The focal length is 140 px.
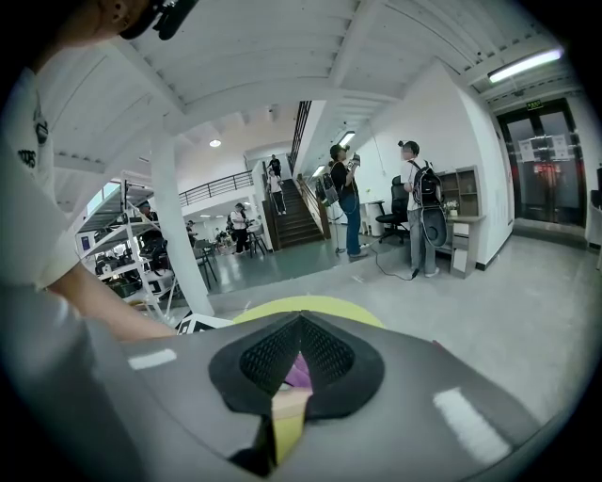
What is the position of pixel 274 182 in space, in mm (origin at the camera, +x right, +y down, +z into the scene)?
(-887, -1852, 4249)

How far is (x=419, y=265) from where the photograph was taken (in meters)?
1.565

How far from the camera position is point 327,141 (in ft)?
10.201

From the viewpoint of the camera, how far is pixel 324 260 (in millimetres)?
2197

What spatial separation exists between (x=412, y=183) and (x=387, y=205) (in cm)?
150.5

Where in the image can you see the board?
(288, 402)

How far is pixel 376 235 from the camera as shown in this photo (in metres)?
2.816

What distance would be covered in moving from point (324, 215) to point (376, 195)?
134.3 cm

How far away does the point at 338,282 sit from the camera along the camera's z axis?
1.875m

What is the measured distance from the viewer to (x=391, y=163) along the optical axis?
2282 millimetres

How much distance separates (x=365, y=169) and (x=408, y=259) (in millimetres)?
2355

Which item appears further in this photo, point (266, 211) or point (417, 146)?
point (266, 211)

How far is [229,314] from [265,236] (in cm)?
209.7

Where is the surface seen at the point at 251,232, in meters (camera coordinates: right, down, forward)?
(-1.207, -0.207, 3.268)

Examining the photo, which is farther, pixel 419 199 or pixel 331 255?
pixel 331 255

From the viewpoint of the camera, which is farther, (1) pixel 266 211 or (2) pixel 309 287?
(1) pixel 266 211

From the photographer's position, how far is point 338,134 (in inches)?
115.56

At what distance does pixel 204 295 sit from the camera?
1.625 m
